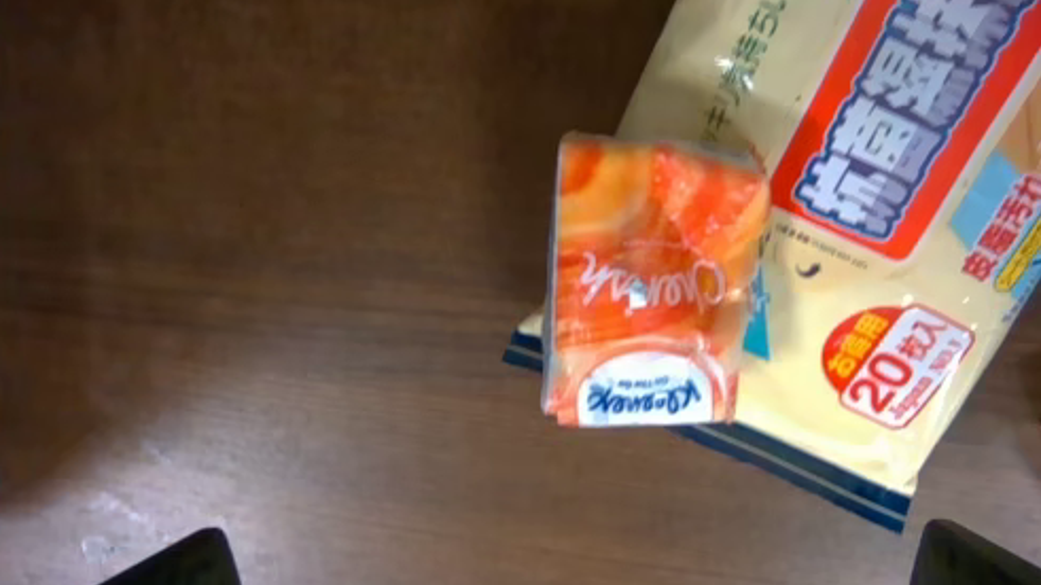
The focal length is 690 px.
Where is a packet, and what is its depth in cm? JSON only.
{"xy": [944, 75], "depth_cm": 17.0}
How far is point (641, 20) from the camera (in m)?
0.203
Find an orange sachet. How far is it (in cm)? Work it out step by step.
Pixel: (660, 202)
Edges: (644, 422), (666, 143)
Apparent size = sqrt((666 - 644)^2 + (422 - 143)^2) = 280 px
Physical size ≈ 7.3 cm
Depth = focal length * physical size / apparent size = 690 * 7.3 / 280 = 18.0 cm
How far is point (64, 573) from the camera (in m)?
0.276
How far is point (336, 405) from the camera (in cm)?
24.5
